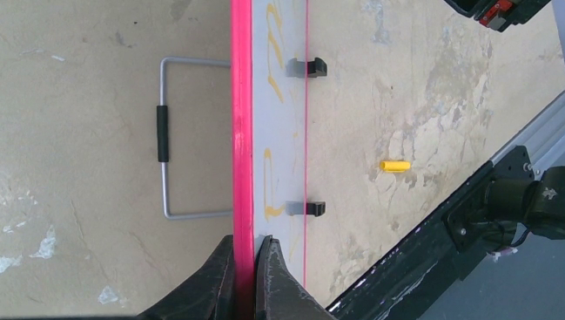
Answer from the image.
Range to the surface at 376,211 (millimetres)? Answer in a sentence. Relative to the camera, the surface at 376,211 sits at a depth of 481 mm.
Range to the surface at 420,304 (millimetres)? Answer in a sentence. Relative to the camera, the surface at 420,304 sits at a depth of 520 mm.
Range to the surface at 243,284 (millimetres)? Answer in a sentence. Relative to the camera, the surface at 243,284 sits at a depth of 106 mm.
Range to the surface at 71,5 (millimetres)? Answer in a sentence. Relative to the camera, the surface at 71,5 sits at a depth of 312 mm.
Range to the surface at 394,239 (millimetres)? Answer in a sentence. Relative to the camera, the surface at 394,239 sits at a depth of 500 mm.
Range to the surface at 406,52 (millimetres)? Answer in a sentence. Relative to the camera, the surface at 406,52 sits at a depth of 488 mm.
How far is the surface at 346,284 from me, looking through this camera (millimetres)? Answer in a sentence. The range from the camera to the surface at 346,284 is 466 mm.
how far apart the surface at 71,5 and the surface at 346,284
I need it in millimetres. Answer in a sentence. The distance from the surface at 71,5 to the surface at 346,284 is 414 mm.
